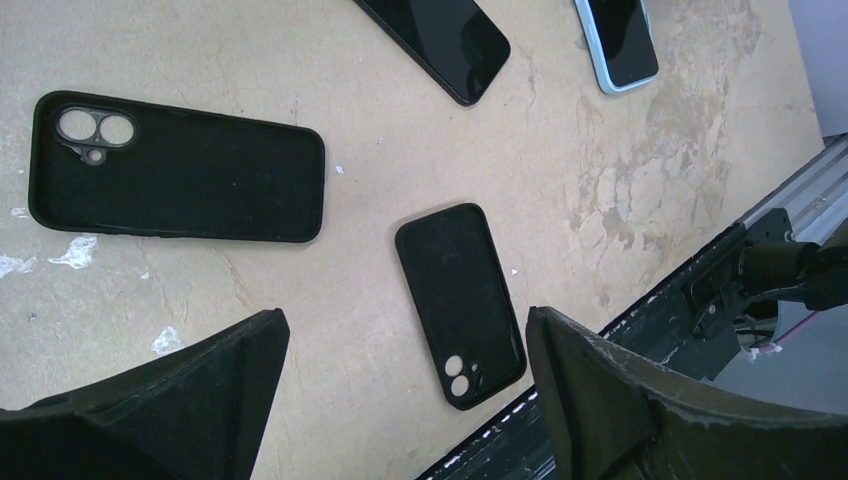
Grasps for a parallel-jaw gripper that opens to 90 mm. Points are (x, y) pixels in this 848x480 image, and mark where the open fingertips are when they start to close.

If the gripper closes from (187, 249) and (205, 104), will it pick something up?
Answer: Yes

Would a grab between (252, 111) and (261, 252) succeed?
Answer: Yes

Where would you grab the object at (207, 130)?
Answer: [[190, 250], [199, 102]]

